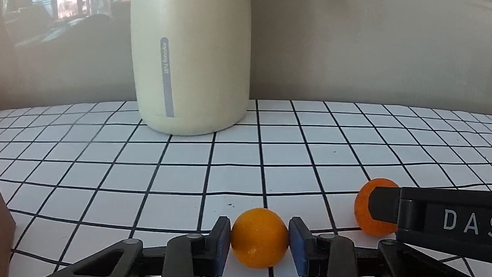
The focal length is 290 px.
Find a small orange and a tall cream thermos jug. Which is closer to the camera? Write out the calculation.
Small orange: pixel (259, 235), depth ≈ 13.6 cm
Tall cream thermos jug: pixel (191, 19), depth ≈ 22.9 cm
Compare the depths: 13.6 < 22.9
Answer: small orange
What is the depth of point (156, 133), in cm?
29.2
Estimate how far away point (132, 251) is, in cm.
8.5
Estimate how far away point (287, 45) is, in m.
0.371
